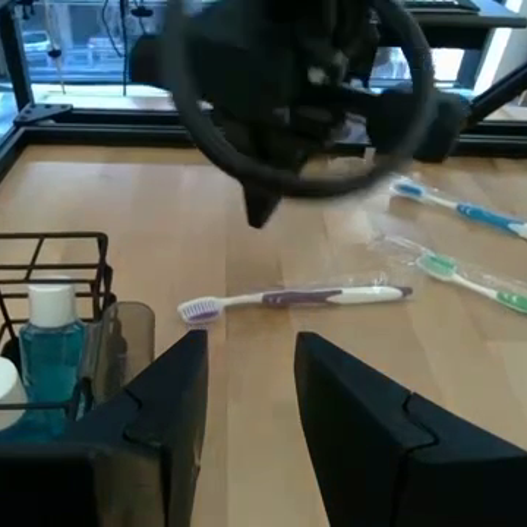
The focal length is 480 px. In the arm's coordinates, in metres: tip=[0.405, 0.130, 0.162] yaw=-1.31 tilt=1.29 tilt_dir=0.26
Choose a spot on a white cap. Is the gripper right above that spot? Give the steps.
White cap: pixel (50, 294)
Where the gripper would land: below the image
Gap right in the image ≈ -0.085 m
Gap up in the image ≈ 0.101 m
Image right, in the arm's axes = (cos(yaw), sin(yaw)) = (cos(-1.31), sin(-1.31)) = (0.258, -0.966)
Image up, in the arm's axes = (-sin(yaw), cos(yaw)) = (0.966, 0.258)
Move = gap right · image right + gap up · image up = -0.085 · (0.258, -0.966) + 0.101 · (0.966, 0.258) = (0.076, 0.108) m
Target = tip + move = (0.405, 0.130) + (0.076, 0.108) = (0.481, 0.238) m
Length of the move = √(0.076² + 0.108²) = 0.132 m
Lined up (within 0.02 m)? 0.132 ≥ 0.02, so no
